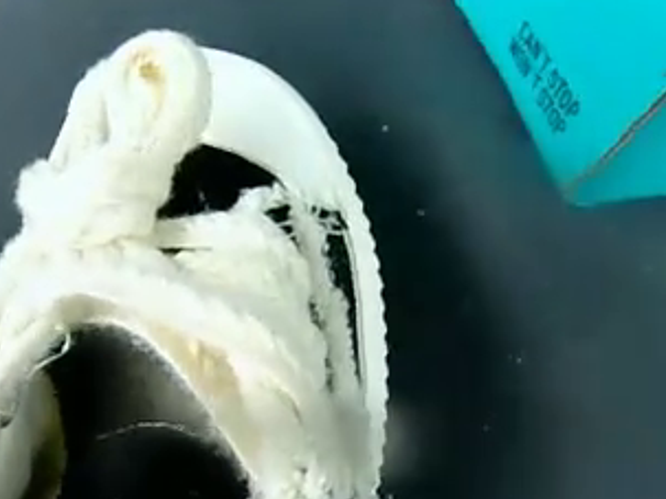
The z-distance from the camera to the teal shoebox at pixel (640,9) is 98 mm.
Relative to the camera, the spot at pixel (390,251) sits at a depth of 170 mm.
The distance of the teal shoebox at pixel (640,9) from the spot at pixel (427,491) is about 169 mm.
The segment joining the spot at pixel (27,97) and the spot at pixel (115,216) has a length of 205 mm.
